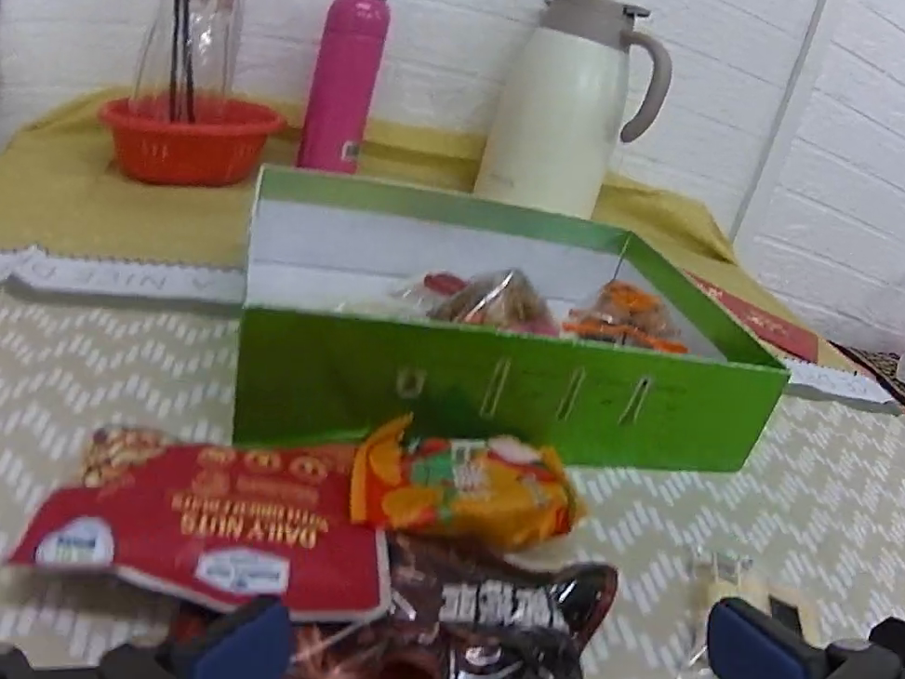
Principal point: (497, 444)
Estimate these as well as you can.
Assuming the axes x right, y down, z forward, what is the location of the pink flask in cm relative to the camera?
(-16.0, -34.0, 59.6)
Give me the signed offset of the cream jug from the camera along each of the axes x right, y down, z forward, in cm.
(5.8, -33.3, 63.5)
